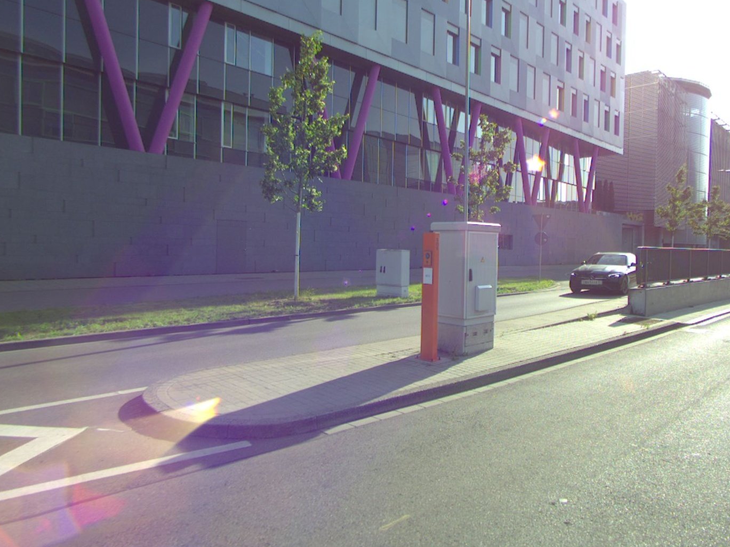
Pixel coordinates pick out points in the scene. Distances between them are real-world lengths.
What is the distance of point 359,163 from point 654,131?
50006 mm

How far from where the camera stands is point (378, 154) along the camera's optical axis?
32496mm

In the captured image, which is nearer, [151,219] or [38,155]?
[38,155]

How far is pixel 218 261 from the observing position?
78.7 feet

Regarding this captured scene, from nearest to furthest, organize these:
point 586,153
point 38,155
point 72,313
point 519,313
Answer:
point 72,313 → point 519,313 → point 38,155 → point 586,153

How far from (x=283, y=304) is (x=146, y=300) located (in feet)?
11.2

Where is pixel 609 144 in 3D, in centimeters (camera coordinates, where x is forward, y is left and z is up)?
(5433, -2547, 1300)

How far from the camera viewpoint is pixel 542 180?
49078 mm

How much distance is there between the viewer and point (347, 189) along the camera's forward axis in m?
29.3

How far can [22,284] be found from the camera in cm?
1713

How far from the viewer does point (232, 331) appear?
973 centimetres

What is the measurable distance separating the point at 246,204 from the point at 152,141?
16.0 ft

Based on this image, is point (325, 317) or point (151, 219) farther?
point (151, 219)

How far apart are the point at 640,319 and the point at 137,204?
60.5 ft

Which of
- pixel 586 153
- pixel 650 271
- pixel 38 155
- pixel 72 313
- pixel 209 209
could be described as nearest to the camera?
pixel 72 313

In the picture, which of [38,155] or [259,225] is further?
[259,225]

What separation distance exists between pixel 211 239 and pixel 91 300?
10.1m

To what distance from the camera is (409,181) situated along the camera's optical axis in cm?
3498

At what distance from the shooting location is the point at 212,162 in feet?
77.3

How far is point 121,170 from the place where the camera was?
68.5 feet

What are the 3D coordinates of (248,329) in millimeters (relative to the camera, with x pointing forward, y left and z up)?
(10001, 2178, -1008)

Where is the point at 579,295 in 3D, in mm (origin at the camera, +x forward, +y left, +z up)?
(17198, -6984, -681)

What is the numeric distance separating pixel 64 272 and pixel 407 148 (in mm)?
21682
